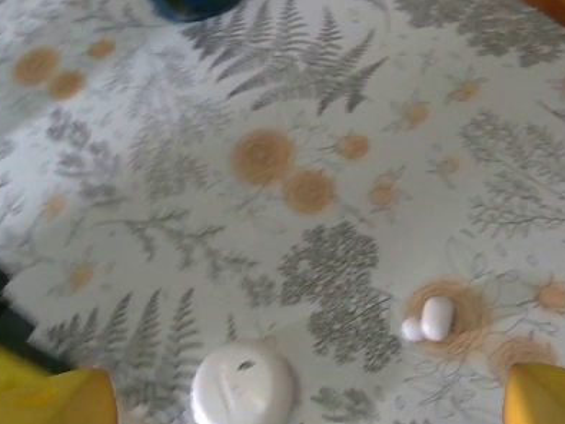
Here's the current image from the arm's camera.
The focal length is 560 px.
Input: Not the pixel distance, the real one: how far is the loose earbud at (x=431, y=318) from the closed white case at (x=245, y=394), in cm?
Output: 9.5 centimetres
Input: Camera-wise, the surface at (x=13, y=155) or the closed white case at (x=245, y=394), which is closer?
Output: the closed white case at (x=245, y=394)
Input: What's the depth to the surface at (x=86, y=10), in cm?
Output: 45.7 centimetres
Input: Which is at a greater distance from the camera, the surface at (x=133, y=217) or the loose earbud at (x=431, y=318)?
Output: the surface at (x=133, y=217)
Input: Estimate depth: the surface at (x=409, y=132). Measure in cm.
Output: 33.5 centimetres
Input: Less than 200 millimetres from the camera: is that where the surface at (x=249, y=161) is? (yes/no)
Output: no
